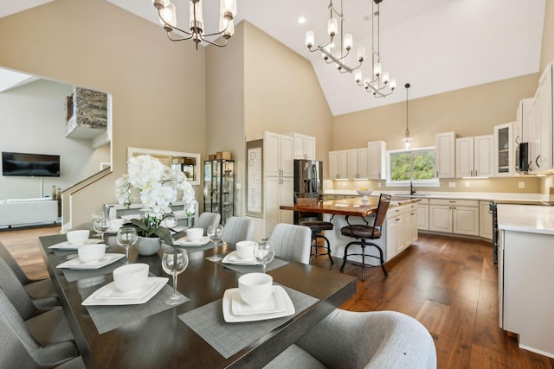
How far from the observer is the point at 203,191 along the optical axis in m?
5.58

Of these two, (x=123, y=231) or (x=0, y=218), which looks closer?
(x=123, y=231)

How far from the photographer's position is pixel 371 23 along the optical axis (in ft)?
16.3

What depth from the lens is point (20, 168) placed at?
6.80 meters

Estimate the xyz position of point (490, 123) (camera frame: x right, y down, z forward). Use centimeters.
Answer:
(467, -135, 518)

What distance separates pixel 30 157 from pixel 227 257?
8907 millimetres

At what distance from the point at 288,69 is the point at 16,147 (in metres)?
8.13

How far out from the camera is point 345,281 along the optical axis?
3.74 feet

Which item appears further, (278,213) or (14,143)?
(14,143)

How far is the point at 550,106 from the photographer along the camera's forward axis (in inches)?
83.1

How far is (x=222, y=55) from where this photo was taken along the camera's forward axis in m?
5.29

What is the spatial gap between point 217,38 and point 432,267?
603 cm

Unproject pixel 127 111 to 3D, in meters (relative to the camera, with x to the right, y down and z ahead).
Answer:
(-2.83, -1.38, 4.49)

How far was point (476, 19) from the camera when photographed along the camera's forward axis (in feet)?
14.7

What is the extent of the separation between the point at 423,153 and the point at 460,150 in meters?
0.88

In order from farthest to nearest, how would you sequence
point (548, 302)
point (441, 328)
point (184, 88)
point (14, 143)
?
point (14, 143), point (184, 88), point (441, 328), point (548, 302)

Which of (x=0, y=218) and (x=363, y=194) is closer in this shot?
(x=363, y=194)

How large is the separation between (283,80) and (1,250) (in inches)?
217

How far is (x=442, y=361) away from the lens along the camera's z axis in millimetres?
1644

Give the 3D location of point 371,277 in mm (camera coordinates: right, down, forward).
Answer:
(1218, 1201, 3041)

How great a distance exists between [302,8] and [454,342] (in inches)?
213

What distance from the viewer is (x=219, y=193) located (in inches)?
194

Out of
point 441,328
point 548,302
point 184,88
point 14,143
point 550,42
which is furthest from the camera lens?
point 14,143
